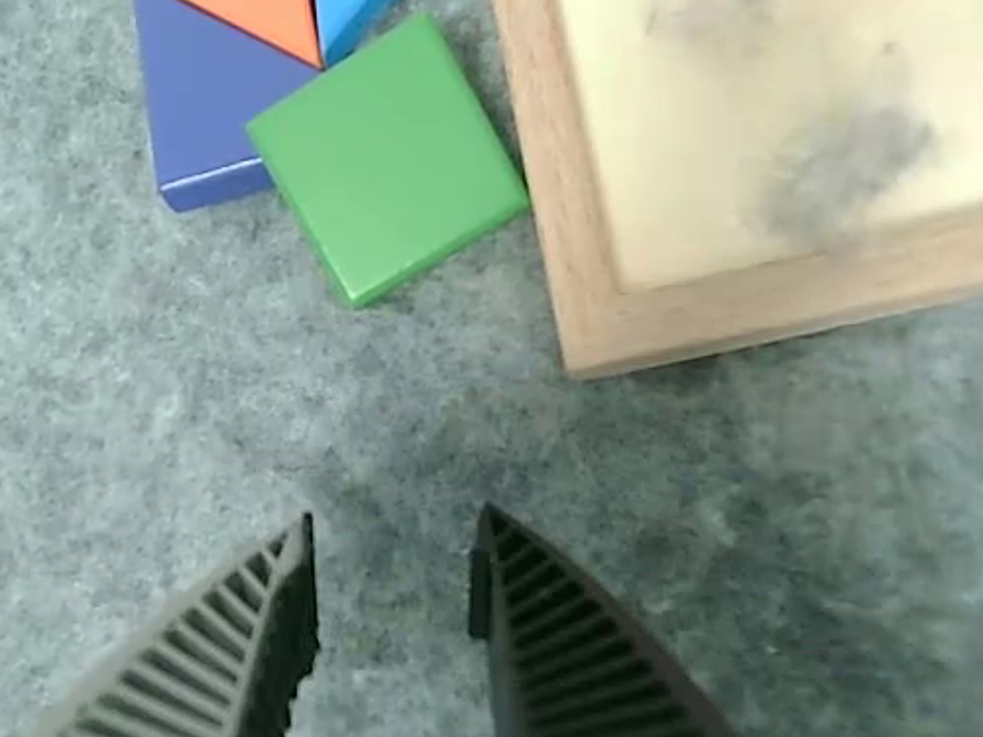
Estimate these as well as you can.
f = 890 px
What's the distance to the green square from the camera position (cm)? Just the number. 14.3
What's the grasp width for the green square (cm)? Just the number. 3.4
